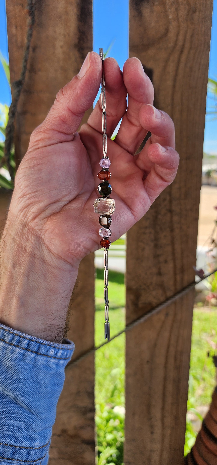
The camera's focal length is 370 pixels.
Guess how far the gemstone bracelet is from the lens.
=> 22.9 centimeters
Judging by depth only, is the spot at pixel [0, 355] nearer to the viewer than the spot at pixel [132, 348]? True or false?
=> true
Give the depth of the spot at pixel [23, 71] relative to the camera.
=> 27.9 centimeters
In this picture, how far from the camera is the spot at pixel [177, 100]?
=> 28.9 centimeters
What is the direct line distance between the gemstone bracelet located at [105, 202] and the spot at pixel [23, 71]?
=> 12.9 centimeters
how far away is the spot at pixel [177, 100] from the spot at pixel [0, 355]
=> 22.5 centimeters
